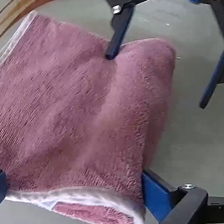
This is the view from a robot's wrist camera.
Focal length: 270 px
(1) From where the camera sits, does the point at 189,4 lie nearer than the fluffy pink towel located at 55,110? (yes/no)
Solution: no
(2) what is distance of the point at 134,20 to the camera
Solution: 33.6 cm
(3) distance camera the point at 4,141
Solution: 14.6 cm
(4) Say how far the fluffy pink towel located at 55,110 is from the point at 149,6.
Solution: 27.1 cm
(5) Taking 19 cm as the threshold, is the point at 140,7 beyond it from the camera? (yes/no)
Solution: yes
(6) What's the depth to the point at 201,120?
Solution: 23.4 cm
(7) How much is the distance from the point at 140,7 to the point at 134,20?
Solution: 4.4 cm
